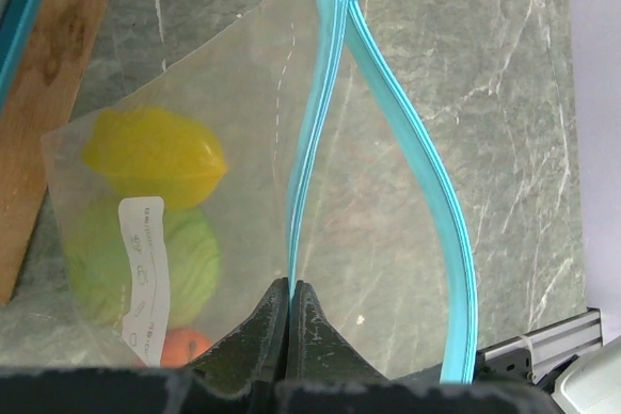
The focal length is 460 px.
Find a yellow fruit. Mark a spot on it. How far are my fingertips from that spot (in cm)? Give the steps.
Where the fingertips would meet: at (295, 290), depth ≈ 14.9 cm
Yellow fruit: at (152, 157), depth ≈ 35.8 cm
Ahead = object depth − fingertip depth = 35.8 − 14.9 = 20.9 cm
Right of the fingertips ≈ -12.0 cm
Down from the fingertips ≈ -7.9 cm
Distance = √(ahead² + right² + down²) = √(20.9² + (-12.0)² + (-7.9)²) = 25.4 cm
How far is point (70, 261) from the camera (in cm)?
33.0
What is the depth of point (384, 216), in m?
0.483
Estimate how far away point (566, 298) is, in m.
0.664
